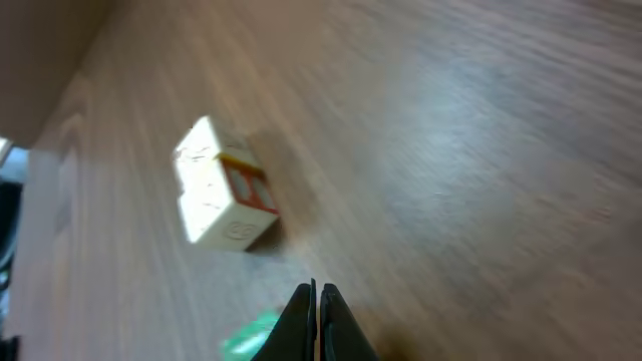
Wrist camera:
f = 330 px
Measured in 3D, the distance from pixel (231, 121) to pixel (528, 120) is 158 millimetres.
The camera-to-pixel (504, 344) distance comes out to 89 millimetres.
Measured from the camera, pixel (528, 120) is 101 millimetres away.
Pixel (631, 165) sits 84 millimetres from the camera.
